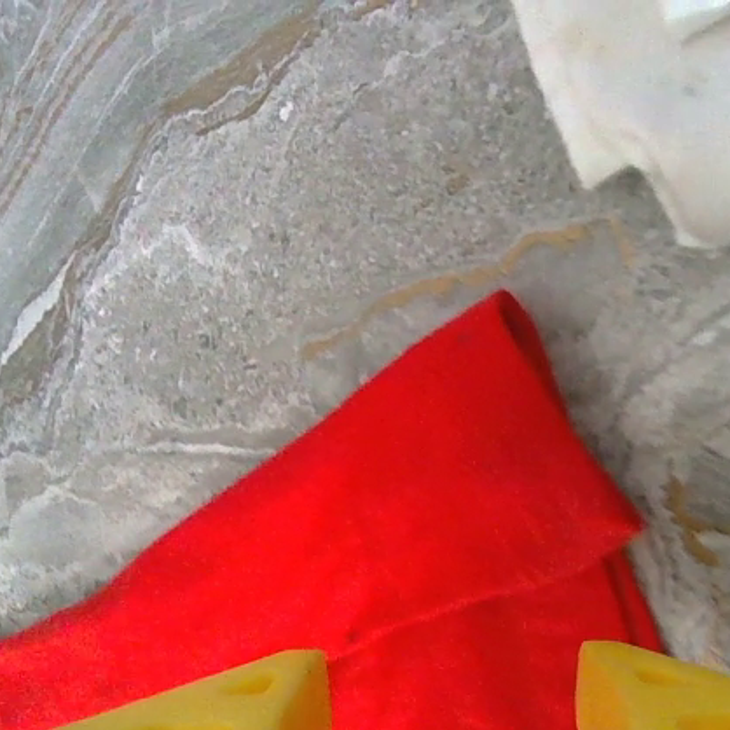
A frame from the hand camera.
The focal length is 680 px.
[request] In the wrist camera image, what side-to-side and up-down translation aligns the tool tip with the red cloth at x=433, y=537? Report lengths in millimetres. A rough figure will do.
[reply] left by 3 mm, up by 1 mm
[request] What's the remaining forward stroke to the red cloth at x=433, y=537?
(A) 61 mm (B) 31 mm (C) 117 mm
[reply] B
